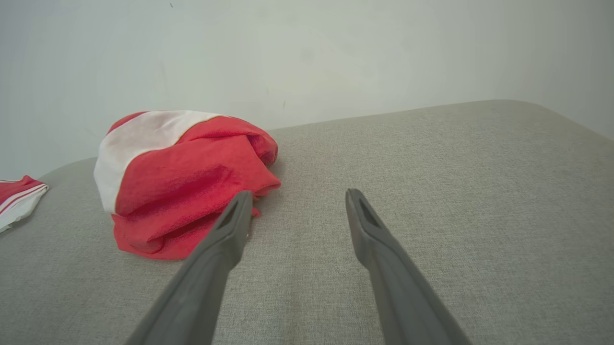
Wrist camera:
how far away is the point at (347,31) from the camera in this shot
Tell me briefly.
The depth of the point at (347,31) is 48.8 cm.

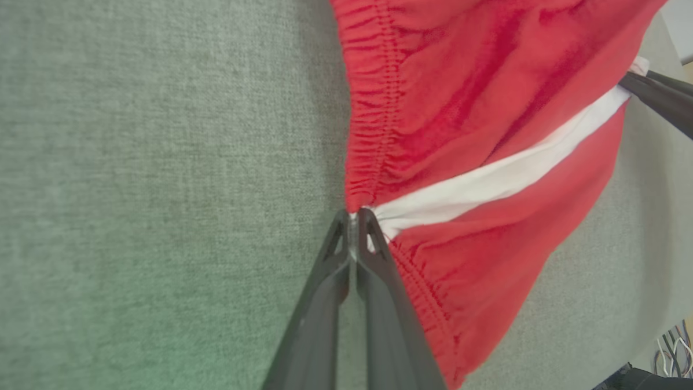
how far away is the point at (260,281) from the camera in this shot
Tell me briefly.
The depth of the point at (260,281) is 9.9 cm.

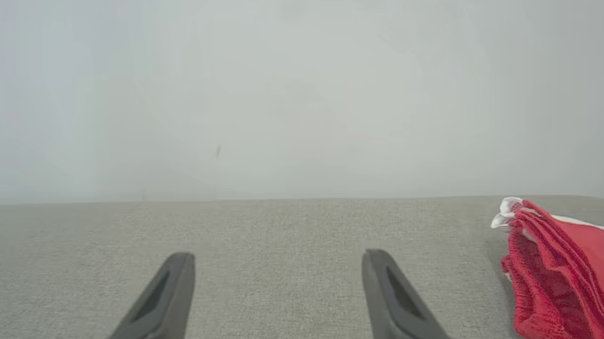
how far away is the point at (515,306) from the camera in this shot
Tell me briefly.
The depth of the point at (515,306) is 25.7 cm.

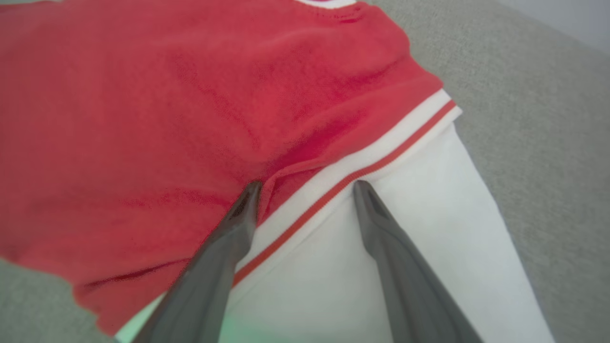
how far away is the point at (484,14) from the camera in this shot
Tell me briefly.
The depth of the point at (484,14) is 12.9 cm.

